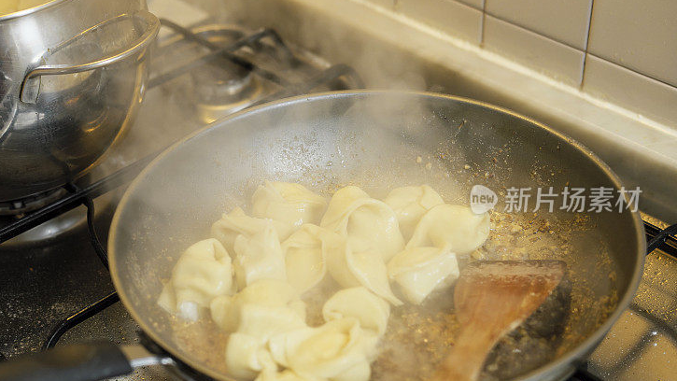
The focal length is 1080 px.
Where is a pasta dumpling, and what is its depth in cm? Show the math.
Position in the image: (329, 352)
Edges: (269, 345), (373, 357)
Span in pixels = sqrt((373 - 269)**2 + (357 - 345)**2) = 105 px
Real span ~ 5.5 cm
Distance = focal length * real span / span in pixels = 1080 * 5.5 / 105 = 56.6 cm
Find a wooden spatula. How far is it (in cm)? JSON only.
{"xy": [476, 339], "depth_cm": 55.5}
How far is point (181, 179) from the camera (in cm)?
69.4
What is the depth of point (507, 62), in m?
0.765
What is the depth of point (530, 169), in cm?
69.3
